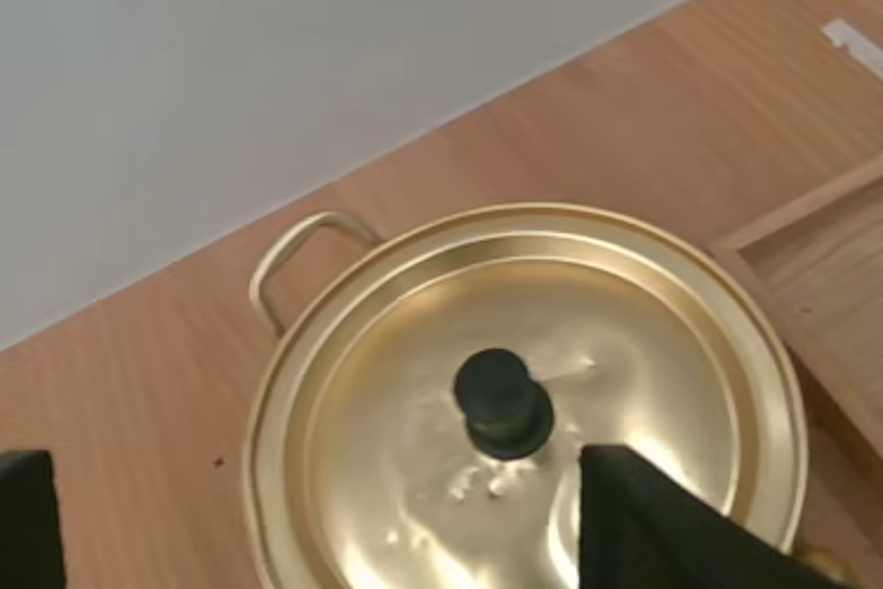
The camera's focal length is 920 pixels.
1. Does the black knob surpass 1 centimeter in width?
Yes
